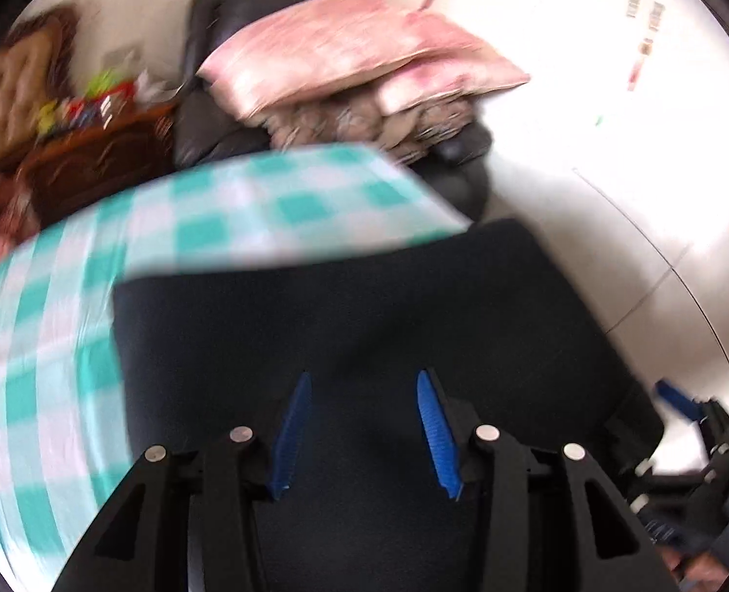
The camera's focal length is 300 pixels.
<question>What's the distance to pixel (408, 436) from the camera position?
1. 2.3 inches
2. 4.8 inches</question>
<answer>2</answer>
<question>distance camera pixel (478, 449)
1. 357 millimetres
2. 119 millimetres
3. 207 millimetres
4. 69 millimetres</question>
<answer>4</answer>
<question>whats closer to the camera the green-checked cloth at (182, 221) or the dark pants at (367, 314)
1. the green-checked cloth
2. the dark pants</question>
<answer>2</answer>
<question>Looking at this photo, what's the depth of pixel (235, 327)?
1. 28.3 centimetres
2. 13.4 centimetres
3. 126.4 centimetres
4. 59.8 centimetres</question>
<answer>2</answer>
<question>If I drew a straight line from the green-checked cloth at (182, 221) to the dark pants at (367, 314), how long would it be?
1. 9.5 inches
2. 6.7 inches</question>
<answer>1</answer>
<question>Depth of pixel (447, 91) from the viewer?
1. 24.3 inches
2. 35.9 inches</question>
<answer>1</answer>
